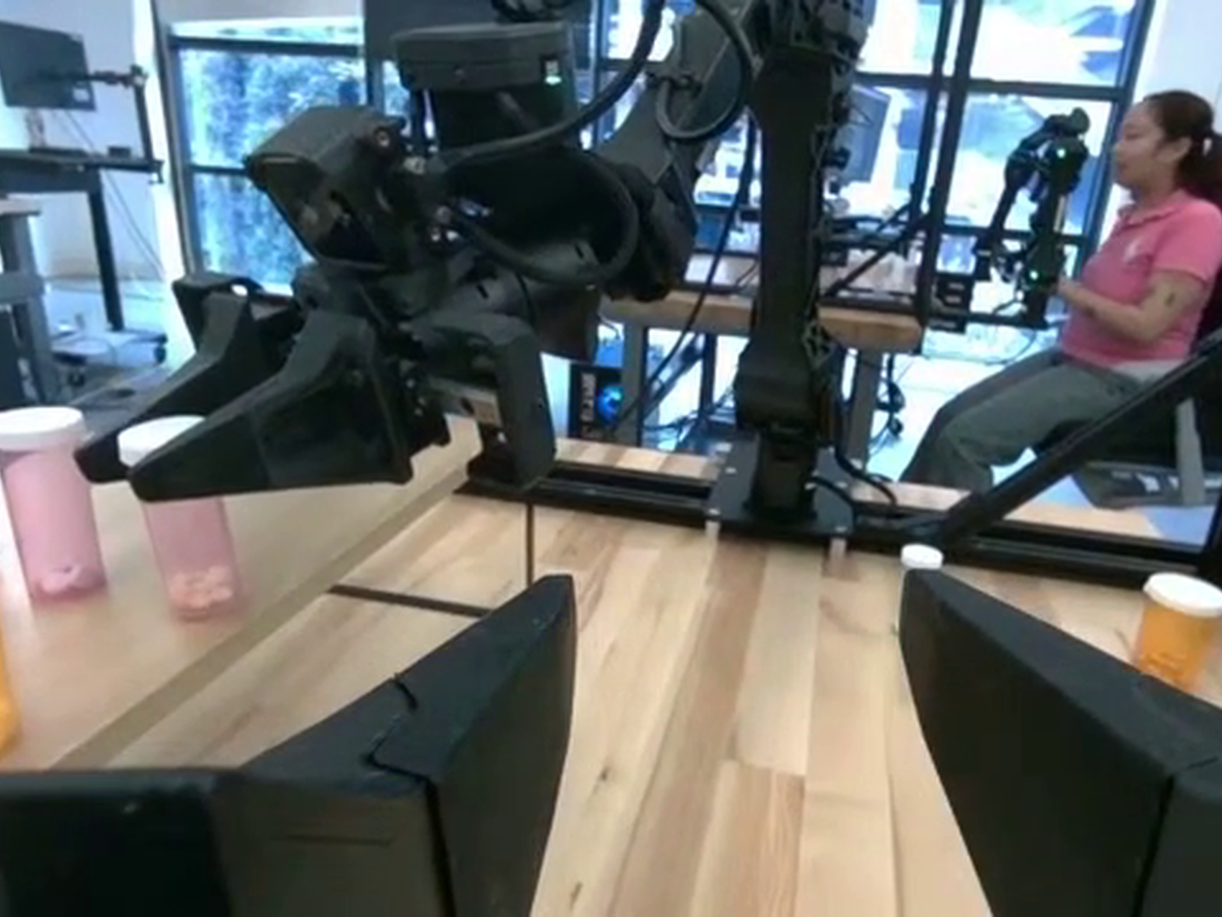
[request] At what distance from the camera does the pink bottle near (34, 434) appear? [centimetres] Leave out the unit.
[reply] 26.2
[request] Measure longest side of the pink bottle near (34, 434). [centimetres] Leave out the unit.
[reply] 6.5
